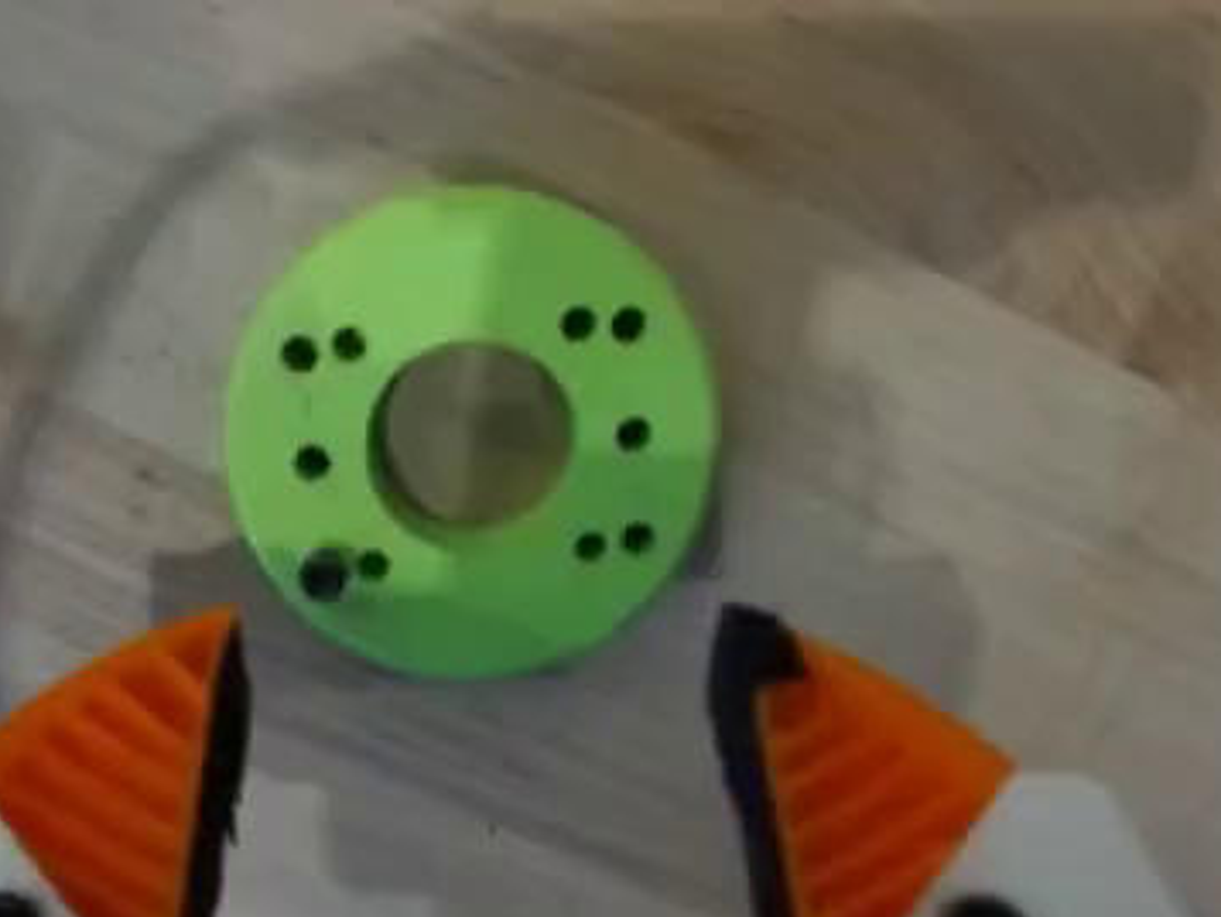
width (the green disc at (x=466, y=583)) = 86 mm
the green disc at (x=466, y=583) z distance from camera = 227 mm
